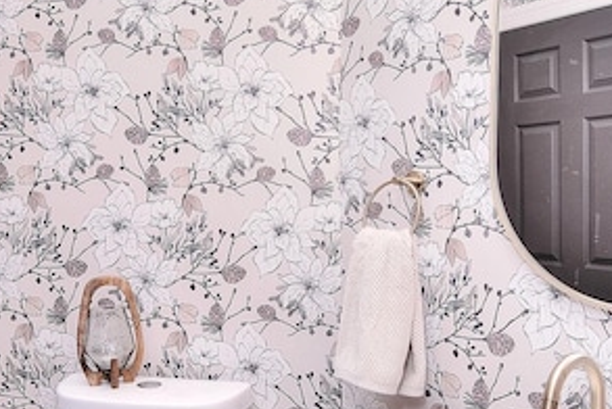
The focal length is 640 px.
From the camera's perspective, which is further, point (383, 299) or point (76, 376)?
point (76, 376)

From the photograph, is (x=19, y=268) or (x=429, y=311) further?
(x=19, y=268)

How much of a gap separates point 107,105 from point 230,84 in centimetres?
31

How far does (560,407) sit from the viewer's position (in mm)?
1073

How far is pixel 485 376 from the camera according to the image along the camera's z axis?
3.89ft

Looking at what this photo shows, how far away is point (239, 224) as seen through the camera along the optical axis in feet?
4.87

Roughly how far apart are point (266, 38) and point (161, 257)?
1.86 ft

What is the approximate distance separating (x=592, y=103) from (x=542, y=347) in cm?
41

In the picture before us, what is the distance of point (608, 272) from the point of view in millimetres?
1016

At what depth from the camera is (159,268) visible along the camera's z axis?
1.51m

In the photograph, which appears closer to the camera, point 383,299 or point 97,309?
point 383,299

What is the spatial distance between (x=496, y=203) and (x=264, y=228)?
537 millimetres

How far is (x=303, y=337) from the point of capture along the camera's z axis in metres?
1.47

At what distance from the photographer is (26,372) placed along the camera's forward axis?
5.09 feet

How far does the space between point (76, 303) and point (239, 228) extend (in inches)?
17.5

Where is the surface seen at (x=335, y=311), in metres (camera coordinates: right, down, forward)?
(0.06, 0.25, 1.47)

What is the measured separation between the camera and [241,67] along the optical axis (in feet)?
4.89

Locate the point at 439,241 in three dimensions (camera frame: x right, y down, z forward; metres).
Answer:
(0.26, 0.07, 1.27)

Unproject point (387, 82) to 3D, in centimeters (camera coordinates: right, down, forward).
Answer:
(17, -26, 138)

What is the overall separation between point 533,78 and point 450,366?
0.55 m

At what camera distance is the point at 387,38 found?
138 centimetres
